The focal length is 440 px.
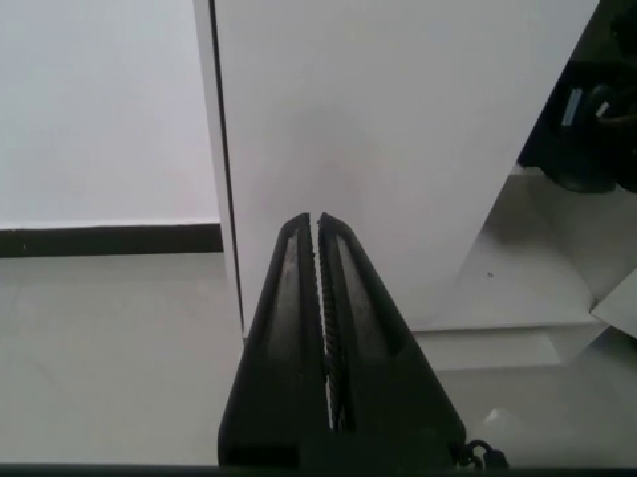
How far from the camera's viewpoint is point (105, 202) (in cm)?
56.0

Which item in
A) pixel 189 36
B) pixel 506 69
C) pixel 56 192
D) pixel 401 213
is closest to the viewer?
pixel 506 69

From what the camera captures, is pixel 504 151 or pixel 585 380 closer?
pixel 504 151

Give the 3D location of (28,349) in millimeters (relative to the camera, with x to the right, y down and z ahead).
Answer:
(-379, 145, 528)

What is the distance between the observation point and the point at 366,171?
0.304 m

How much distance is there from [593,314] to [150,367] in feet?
1.727

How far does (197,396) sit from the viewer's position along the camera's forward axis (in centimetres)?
51.8

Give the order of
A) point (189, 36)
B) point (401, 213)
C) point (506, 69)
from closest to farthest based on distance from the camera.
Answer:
point (506, 69)
point (401, 213)
point (189, 36)

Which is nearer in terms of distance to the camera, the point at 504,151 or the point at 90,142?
the point at 504,151

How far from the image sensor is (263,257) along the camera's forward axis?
35.3 centimetres

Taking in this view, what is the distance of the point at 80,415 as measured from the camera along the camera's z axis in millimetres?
488

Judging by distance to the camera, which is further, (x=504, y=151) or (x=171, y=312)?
(x=171, y=312)

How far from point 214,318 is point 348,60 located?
425 mm

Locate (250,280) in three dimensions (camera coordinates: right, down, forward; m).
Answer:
(-0.061, 0.036, 0.373)

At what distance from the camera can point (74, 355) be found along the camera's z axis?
53.0cm

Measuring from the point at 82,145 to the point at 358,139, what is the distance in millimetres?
382

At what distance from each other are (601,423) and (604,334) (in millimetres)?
133

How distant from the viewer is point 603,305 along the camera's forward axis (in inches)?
19.86

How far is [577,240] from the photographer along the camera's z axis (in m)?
0.542

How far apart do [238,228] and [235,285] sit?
70mm

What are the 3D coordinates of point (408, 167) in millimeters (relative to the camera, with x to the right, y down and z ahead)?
(60, -49, 306)

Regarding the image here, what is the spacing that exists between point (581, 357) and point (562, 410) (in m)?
0.090

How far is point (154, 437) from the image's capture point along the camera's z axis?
0.483 meters
